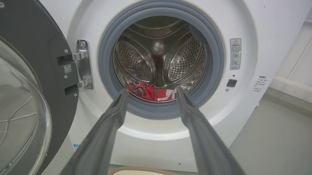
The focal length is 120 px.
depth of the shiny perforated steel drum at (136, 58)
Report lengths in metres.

0.716

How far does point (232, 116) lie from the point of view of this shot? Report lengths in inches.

14.6

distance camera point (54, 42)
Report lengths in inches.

8.9

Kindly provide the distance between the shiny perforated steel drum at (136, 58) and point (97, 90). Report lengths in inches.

15.6

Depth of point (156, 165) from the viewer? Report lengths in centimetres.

51.7

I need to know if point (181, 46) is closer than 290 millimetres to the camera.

no

